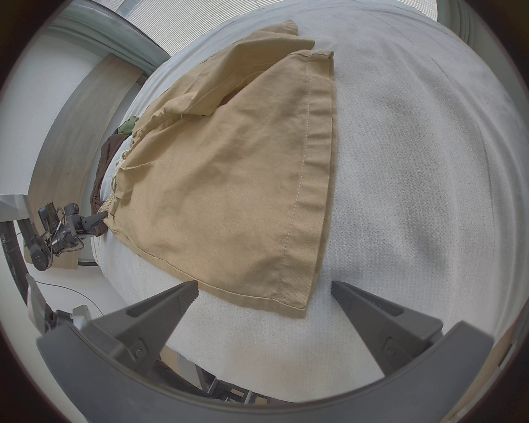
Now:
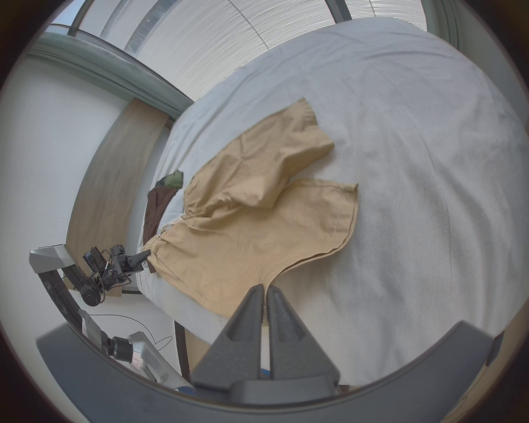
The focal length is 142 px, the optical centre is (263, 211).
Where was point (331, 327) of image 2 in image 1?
[302, 322]
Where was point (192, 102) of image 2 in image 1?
[169, 57]
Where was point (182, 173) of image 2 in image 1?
[138, 118]
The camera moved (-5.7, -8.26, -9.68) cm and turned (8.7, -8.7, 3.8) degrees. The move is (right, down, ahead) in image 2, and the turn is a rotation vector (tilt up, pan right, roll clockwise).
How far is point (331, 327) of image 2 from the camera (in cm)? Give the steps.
Match in image 1: (302, 322)
Lens distortion: too large to triangulate
Depth ≈ 16.7 cm
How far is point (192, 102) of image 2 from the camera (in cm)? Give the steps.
Match in image 1: (169, 57)
Lens distortion: too large to triangulate
Depth ≈ 99.5 cm
